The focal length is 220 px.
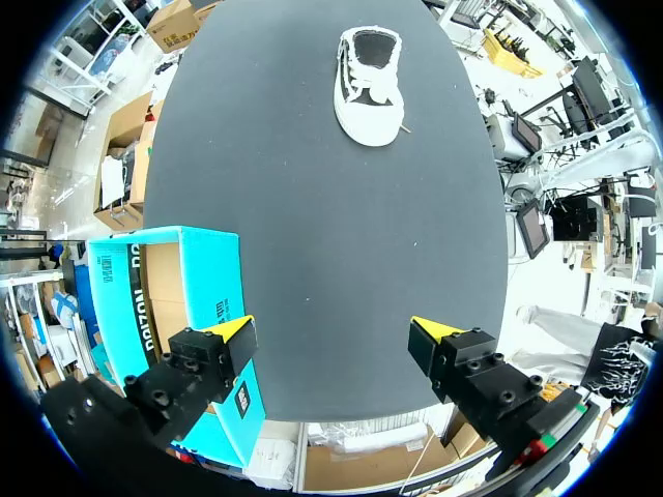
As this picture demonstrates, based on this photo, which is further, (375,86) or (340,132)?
(340,132)

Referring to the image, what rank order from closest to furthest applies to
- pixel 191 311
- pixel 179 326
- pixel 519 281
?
pixel 191 311
pixel 179 326
pixel 519 281

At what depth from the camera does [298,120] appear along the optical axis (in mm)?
310

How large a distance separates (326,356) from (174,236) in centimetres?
27.8

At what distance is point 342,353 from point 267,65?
539mm

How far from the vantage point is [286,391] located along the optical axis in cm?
31.5

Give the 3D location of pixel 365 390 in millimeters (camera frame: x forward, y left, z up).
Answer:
(320, -56, -261)

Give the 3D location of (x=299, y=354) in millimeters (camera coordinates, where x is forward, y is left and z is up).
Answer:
(315, 54, -179)

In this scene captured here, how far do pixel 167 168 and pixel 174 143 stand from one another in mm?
51

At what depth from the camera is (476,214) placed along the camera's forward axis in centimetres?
32.3

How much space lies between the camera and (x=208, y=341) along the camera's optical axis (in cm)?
7.2

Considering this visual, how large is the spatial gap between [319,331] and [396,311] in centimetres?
12.3

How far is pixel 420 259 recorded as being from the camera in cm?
32.0

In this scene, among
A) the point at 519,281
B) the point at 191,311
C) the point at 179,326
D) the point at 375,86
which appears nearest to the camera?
the point at 191,311

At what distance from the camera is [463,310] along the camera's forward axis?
0.324 metres

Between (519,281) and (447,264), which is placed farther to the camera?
(519,281)

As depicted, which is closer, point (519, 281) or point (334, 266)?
point (334, 266)

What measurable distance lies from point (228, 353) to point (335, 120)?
0.341 m

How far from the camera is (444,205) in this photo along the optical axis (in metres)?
0.321

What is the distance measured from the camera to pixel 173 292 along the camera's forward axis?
0.981 ft

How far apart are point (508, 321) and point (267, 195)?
166.7cm

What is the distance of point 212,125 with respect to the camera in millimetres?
305

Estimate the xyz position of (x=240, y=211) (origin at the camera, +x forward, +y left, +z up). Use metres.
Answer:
(0.309, 0.141, 0.047)
